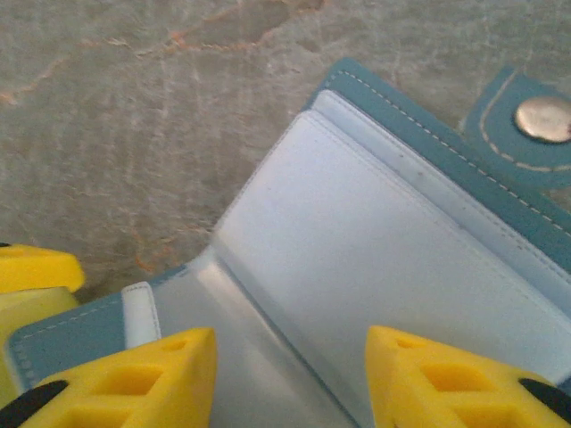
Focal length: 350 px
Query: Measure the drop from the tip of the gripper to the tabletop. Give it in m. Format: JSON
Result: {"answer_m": 0.026}
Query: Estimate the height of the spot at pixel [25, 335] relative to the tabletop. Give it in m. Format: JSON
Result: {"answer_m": 0.058}
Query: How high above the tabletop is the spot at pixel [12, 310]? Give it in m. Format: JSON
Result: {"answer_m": 0.058}
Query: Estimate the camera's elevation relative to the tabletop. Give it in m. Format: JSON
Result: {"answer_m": 0.108}
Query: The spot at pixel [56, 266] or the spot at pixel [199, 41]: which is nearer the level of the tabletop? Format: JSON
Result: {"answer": "spot at pixel [199, 41]"}
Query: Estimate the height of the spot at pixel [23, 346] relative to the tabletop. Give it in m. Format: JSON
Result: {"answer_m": 0.059}
